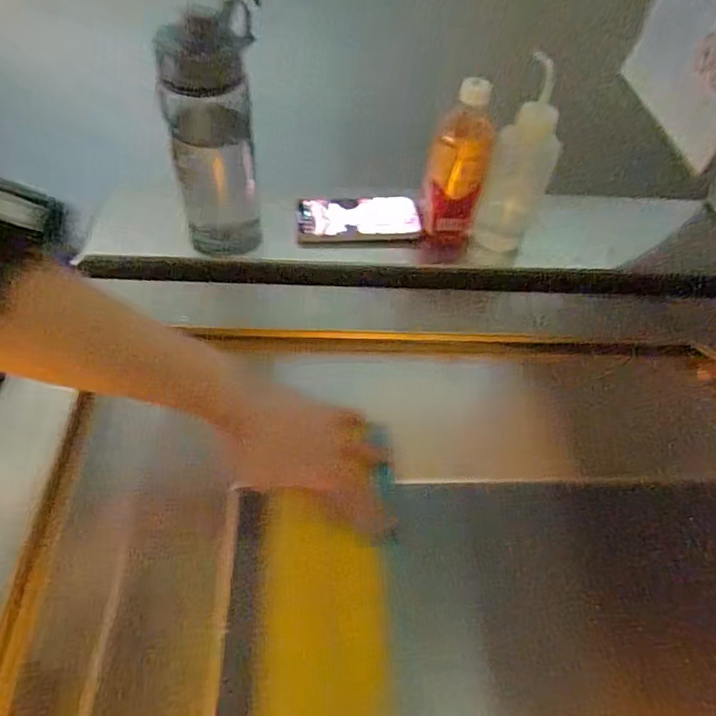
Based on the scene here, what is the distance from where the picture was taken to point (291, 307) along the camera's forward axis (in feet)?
2.127

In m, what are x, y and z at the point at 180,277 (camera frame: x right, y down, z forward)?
(-0.220, -0.100, 0.645)

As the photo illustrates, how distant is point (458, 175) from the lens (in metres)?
0.625

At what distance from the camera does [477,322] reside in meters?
0.637

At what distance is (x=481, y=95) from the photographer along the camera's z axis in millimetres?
566

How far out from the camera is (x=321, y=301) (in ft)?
2.123

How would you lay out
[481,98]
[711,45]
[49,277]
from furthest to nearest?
1. [481,98]
2. [711,45]
3. [49,277]

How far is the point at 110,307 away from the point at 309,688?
1.536 feet

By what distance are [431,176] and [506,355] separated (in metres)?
0.236

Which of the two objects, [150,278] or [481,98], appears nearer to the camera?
[481,98]

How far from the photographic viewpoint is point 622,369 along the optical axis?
0.646 m

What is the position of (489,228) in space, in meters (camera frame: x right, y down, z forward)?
(0.173, -0.171, 0.685)

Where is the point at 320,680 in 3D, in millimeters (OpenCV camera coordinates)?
(-42, 363, 584)

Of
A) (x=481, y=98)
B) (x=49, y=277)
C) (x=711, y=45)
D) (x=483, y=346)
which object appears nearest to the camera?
(x=49, y=277)

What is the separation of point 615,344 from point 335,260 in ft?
1.193

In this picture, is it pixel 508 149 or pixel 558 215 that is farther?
pixel 558 215

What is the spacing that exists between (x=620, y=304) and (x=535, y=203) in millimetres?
167

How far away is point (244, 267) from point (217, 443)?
0.254m

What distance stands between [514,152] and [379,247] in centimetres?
19.4

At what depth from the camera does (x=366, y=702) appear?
57.5cm

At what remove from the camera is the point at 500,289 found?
2.164 ft

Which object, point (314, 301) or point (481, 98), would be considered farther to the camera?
point (314, 301)

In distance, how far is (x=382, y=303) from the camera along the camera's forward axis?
649 mm
